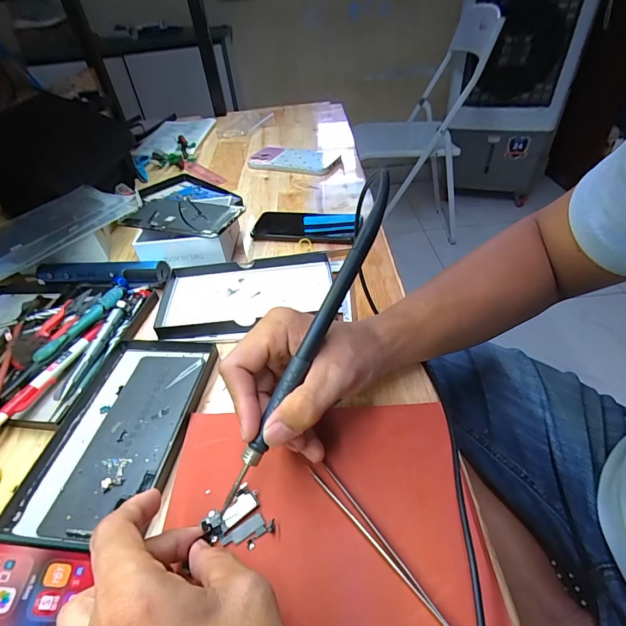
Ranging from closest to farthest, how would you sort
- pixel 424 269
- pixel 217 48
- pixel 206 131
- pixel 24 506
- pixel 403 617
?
pixel 403 617
pixel 24 506
pixel 206 131
pixel 217 48
pixel 424 269

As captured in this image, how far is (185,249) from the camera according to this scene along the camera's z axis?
426 millimetres

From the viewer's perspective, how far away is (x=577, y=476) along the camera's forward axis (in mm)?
376

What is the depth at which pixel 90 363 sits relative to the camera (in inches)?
13.09

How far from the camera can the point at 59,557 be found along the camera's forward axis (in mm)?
189

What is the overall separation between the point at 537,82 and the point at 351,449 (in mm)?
1712

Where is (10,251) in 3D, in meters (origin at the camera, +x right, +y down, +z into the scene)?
(-0.325, -0.064, 0.403)

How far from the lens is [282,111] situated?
879mm

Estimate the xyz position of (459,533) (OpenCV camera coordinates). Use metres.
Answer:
(0.087, 0.132, 0.211)

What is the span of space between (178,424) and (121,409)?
0.054 meters

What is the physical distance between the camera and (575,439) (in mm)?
399

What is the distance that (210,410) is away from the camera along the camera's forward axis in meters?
0.298

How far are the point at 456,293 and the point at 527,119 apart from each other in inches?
61.65

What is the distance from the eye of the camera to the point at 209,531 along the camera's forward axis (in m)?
0.213

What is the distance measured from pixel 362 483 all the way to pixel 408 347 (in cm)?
10.4

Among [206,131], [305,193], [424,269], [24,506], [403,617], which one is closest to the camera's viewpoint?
[403,617]

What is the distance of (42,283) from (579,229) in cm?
54.1

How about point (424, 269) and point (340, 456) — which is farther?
point (424, 269)

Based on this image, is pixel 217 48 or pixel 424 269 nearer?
pixel 217 48

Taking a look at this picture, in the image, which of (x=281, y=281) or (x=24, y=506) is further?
(x=281, y=281)

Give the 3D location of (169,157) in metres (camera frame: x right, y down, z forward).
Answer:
(-0.262, -0.278, 0.701)

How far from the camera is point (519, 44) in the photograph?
54.73 inches

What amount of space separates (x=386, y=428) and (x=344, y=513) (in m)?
0.068
